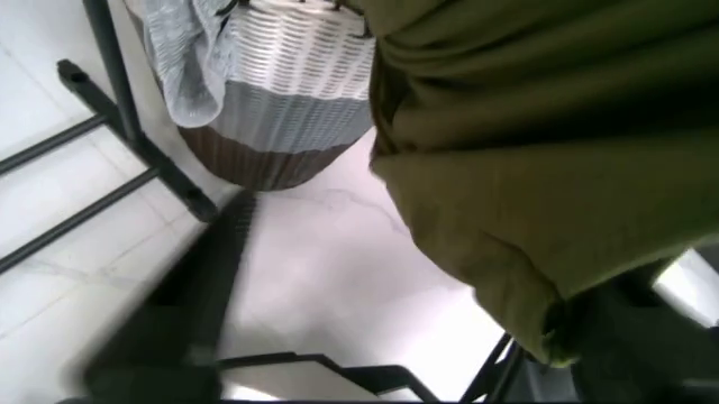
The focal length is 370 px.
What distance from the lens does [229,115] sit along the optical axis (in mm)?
535

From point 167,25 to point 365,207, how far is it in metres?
0.604

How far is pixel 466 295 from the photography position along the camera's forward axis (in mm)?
881

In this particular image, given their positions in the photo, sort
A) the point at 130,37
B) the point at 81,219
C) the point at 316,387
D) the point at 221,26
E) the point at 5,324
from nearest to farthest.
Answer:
1. the point at 221,26
2. the point at 316,387
3. the point at 5,324
4. the point at 81,219
5. the point at 130,37

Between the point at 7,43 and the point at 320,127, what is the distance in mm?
662

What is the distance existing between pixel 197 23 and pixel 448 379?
79.0 cm

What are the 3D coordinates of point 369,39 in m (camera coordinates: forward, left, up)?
(0.421, -0.011, 0.192)

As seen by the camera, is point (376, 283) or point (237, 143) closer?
point (237, 143)

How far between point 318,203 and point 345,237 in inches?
3.79

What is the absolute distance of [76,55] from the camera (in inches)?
28.92

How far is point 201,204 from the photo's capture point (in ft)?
2.256

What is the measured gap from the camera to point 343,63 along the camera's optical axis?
0.450m

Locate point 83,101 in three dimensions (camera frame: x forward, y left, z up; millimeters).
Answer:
(683, 530, 196)

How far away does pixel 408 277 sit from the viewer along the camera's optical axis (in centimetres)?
83.6

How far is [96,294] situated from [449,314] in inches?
27.82

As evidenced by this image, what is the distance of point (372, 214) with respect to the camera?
85.6cm

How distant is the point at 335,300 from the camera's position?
2.454 ft

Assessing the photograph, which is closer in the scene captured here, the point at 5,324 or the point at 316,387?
the point at 316,387

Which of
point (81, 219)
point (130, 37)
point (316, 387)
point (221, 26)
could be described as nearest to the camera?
point (221, 26)

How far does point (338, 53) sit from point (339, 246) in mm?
456

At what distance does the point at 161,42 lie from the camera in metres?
0.310

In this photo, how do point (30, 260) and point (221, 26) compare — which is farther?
point (30, 260)

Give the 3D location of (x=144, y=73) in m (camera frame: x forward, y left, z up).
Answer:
(0.766, 0.461, 0.279)
